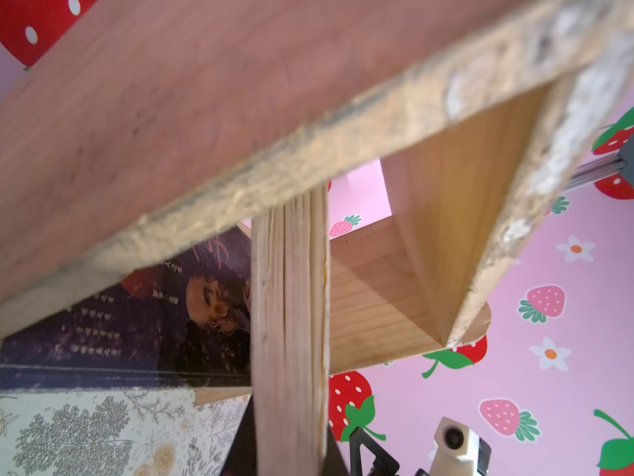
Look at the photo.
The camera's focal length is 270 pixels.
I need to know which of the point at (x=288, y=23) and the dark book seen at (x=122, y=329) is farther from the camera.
The more distant is the dark book seen at (x=122, y=329).
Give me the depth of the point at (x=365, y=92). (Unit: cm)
It's 4.3 cm away.
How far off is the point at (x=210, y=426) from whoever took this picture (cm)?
Looks like 45.6 cm.
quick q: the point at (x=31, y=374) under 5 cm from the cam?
nope
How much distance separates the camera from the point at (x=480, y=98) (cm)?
Around 4.8 cm.
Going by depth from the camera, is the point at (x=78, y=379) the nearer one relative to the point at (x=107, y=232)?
nope
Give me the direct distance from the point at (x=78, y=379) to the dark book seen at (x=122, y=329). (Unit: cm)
That's roughly 2.8 cm.
